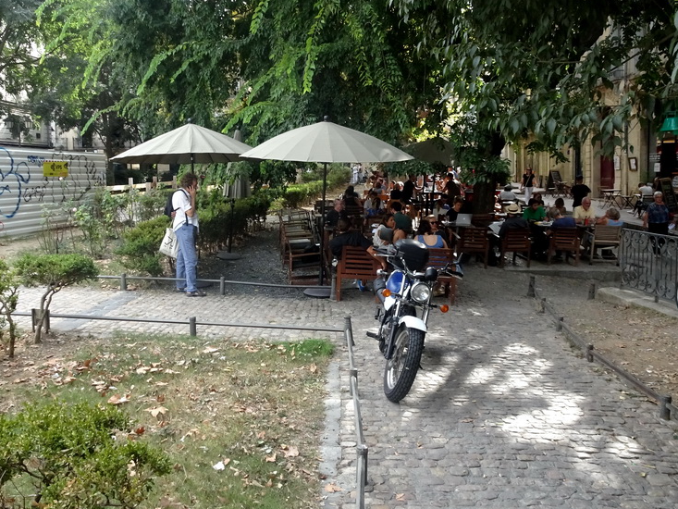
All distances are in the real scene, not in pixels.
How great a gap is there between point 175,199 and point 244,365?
3.89 m

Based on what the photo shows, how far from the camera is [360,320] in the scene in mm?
8038

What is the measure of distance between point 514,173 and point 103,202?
42.0 meters

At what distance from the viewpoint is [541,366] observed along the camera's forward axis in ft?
20.8

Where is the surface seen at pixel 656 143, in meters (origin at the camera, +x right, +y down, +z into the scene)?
(12.55, -4.41, 24.92)

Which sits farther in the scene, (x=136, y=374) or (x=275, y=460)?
(x=136, y=374)

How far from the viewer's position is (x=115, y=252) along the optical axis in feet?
32.9

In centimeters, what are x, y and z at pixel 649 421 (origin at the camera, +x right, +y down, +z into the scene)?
(245, 131, 507)

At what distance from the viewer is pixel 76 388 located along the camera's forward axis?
5206 mm

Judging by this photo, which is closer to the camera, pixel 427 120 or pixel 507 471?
pixel 507 471

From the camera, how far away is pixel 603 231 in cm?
1225

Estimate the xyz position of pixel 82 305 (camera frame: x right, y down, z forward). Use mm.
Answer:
(-3512, 701, 8335)

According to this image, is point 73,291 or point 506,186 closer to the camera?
point 73,291

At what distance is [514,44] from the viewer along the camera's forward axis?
658 cm

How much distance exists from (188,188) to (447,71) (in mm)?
4294

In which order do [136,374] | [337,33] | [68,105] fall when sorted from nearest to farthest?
[136,374], [337,33], [68,105]

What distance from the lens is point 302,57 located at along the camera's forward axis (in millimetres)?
10933

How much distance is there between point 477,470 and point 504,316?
4.41 meters

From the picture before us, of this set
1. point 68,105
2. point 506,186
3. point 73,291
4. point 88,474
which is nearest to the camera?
point 88,474

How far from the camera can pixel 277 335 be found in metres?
7.20

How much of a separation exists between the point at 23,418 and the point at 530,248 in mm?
10551

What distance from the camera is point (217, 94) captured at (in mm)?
13251

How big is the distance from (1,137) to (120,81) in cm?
3199
